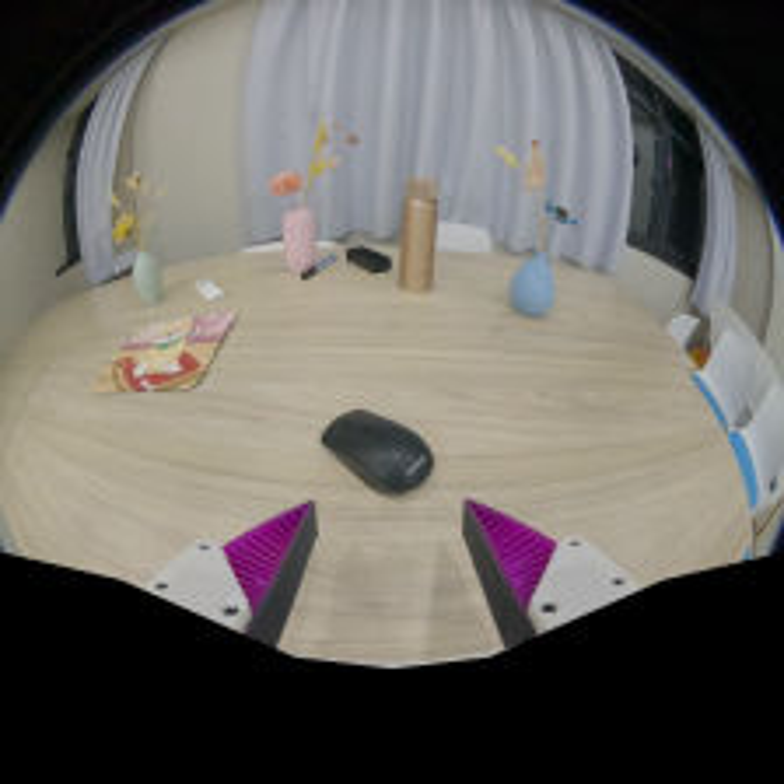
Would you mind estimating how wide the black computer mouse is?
0.059 m

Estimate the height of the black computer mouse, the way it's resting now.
0.030 m

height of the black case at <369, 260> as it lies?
0.031 m

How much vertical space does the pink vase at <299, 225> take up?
0.135 m

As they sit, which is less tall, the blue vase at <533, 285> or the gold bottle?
The blue vase

